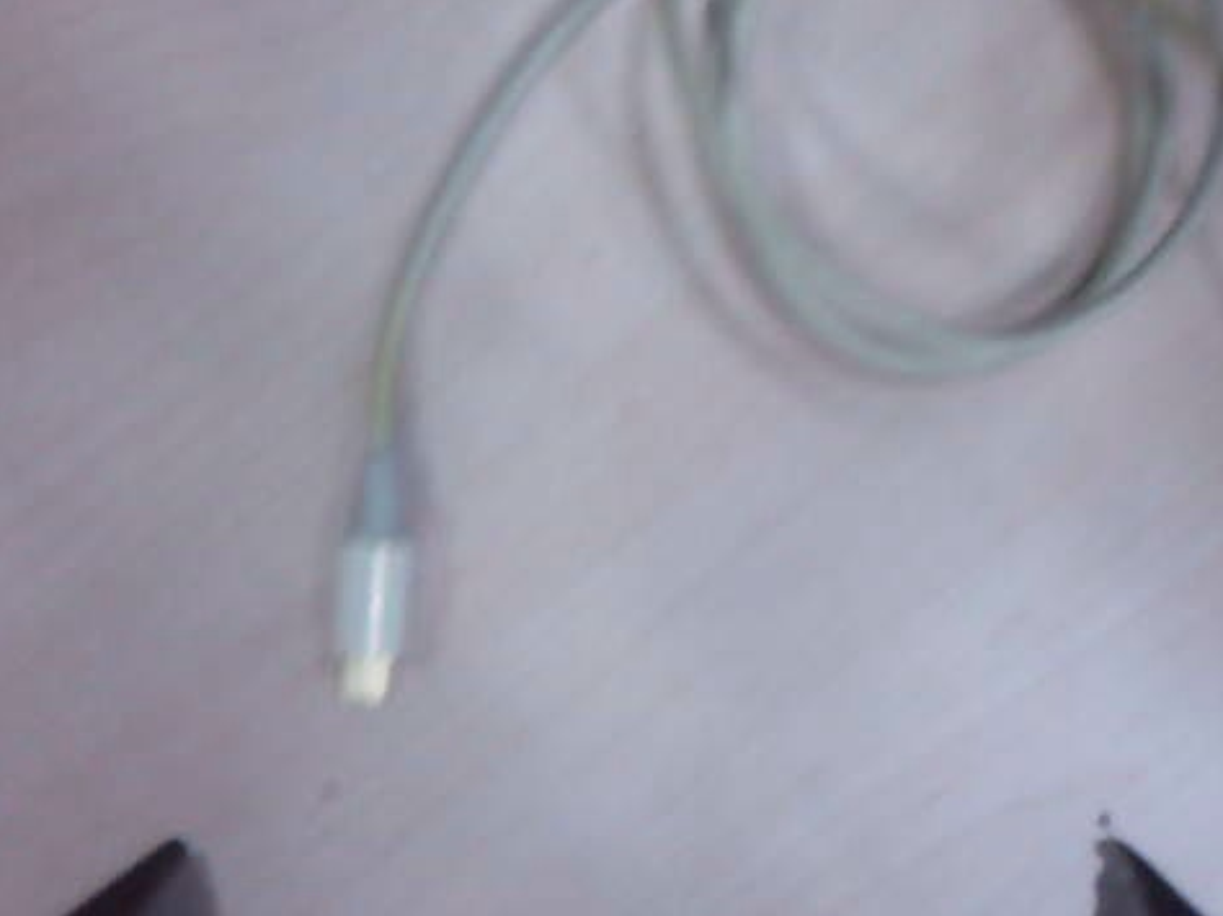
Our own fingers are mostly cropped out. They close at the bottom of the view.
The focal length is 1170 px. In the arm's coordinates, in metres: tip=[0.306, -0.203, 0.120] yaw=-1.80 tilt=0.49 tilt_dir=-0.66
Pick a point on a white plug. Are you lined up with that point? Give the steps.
White plug: pixel (377, 610)
Where the gripper would land: (569, 609)
Gap right in the picture: about -0.028 m
Gap up in the picture: about 0.002 m
Picture right, in the arm's axes = (cos(yaw), sin(yaw)) = (cos(-1.80), sin(-1.80)) = (-0.227, -0.974)
Picture up, in the arm's axes = (-sin(yaw), cos(yaw)) = (0.974, -0.227)
Move = gap right * picture right + gap up * picture up = -0.028 * (-0.227, -0.974) + 0.002 * (0.974, -0.227) = (0.008, 0.027) m
New position = tip + move = (0.306, -0.203) + (0.008, 0.027) = (0.314, -0.176) m
Length of the move = sqrt(0.008^2 + 0.027^2) = 0.028 m
Lined up (within 0.02 m)? 0.028 >= 0.02, so no
